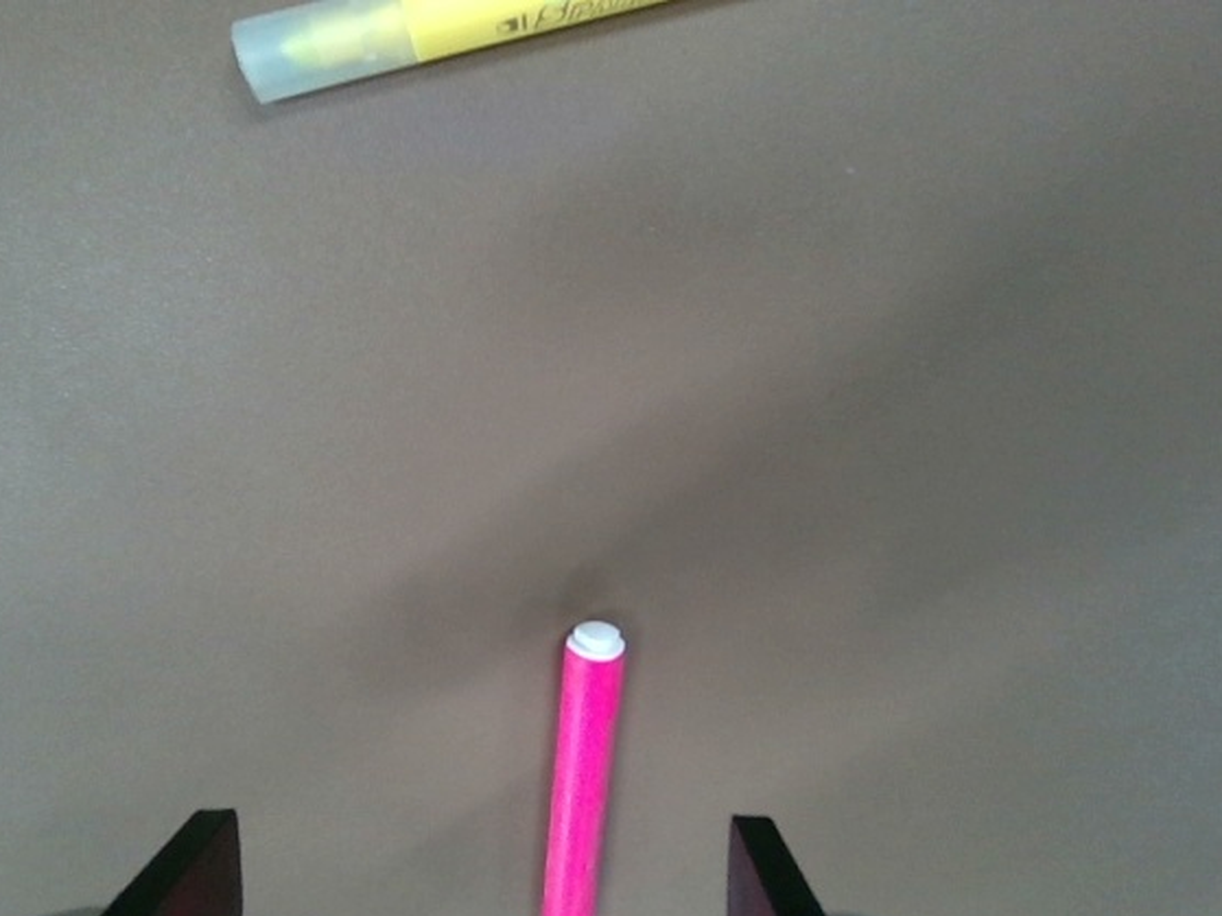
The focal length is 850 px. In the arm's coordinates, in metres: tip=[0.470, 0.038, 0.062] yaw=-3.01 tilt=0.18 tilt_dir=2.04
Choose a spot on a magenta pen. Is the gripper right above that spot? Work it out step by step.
Magenta pen: at (591, 683)
Going straight down, the gripper lands at: (491, 671)
Gap right in the image ≈ 0.026 m
Gap up in the image ≈ 0.001 m
Image right, in the arm's axes = (cos(yaw), sin(yaw)) = (cos(-3.01), sin(-3.01)) = (-0.991, -0.131)
Image up, in the arm's axes = (-sin(yaw), cos(yaw)) = (0.131, -0.991)
Move = gap right × image right + gap up × image up = 0.026 × (-0.991, -0.131) + 0.001 × (0.131, -0.991) = (-0.026, -0.004) m
Goal = tip + move = (0.470, 0.038) + (-0.026, -0.004) = (0.444, 0.034) m
Distance to move = √((-0.026)² + (-0.004)²) = 0.026 m
Lined up (within 0.02 m)? 0.026 ≥ 0.02, so no
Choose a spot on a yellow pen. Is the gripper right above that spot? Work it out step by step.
Yellow pen: at (318, 44)
Going straight down, the gripper lands at: (491, 671)
Gap right in the image ≈ -0.032 m
Gap up in the image ≈ 0.153 m
Image right, in the arm's axes = (cos(yaw), sin(yaw)) = (cos(-3.01), sin(-3.01)) = (-0.991, -0.131)
Image up, in the arm's axes = (-sin(yaw), cos(yaw)) = (0.131, -0.991)
Move = gap right × image right + gap up × image up = -0.032 × (-0.991, -0.131) + 0.153 × (0.131, -0.991) = (0.052, -0.147) m
Goal = tip + move = (0.470, 0.038) + (0.052, -0.147) = (0.522, -0.109) m
Distance to move = √(0.052² + (-0.147)²) = 0.156 m
Lined up (within 0.02 m)? 0.156 ≥ 0.02, so no
